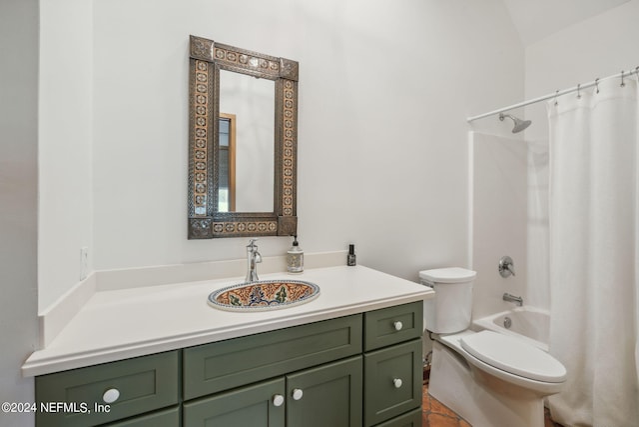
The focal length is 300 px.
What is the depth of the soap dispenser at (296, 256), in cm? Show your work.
Edges: (295, 236), (294, 273)
Actual span ≈ 19.4 cm
Span in pixels = sqrt((295 - 294)^2 + (273 - 236)^2) = 37 px
Depth = focal length * actual span / span in pixels = 300 * 19.4 / 37 = 157.3 cm
